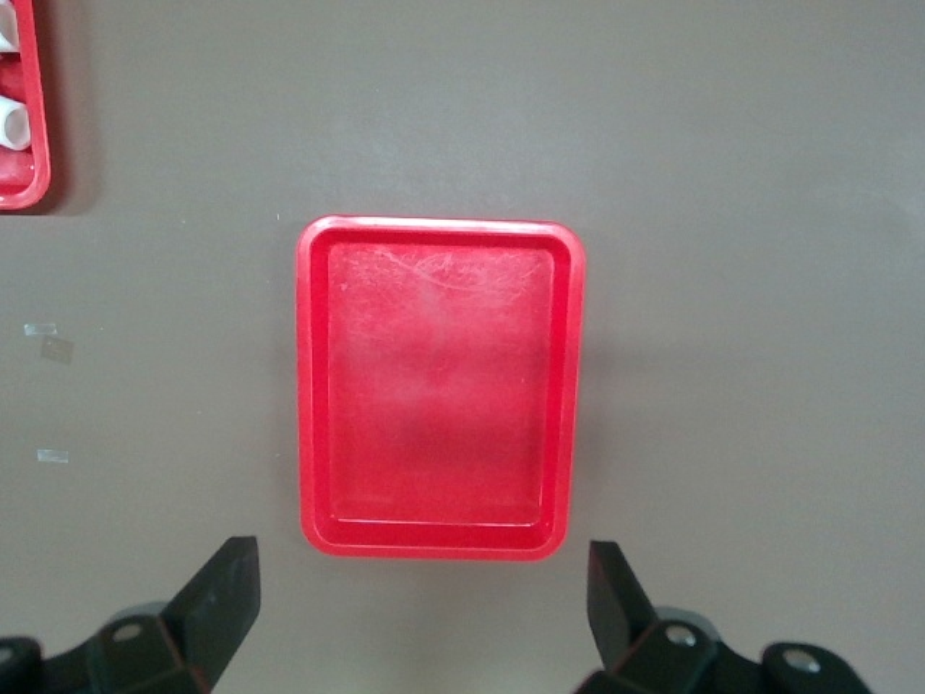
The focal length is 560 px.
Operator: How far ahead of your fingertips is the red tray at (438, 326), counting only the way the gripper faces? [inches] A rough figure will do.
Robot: Around 15 inches forward.
